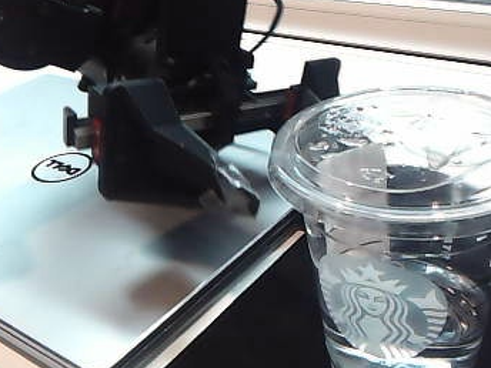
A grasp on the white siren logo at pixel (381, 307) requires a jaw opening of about 4.4 cm.
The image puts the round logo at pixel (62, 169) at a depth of 42.9 cm.
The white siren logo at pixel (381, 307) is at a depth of 22.3 cm.
